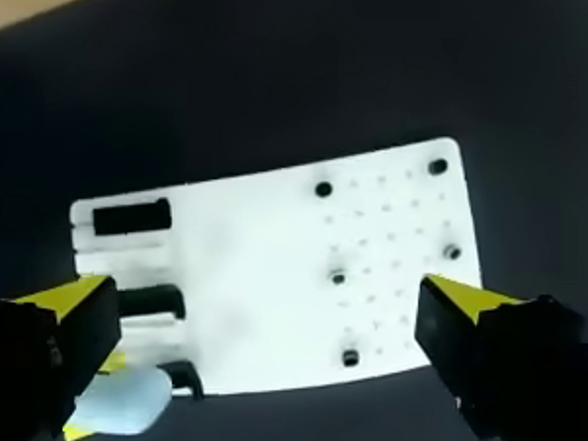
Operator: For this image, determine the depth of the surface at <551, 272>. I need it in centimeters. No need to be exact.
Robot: 28
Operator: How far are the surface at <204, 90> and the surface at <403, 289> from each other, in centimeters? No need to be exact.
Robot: 21
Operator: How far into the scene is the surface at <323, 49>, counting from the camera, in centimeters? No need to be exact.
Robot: 29
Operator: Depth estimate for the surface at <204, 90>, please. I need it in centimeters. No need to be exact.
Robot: 30
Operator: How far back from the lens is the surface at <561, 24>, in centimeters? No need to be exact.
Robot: 27
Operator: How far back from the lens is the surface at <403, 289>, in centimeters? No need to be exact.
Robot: 28
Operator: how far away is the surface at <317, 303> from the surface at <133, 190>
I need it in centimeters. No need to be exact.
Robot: 16
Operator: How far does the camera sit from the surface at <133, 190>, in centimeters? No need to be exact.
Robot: 30
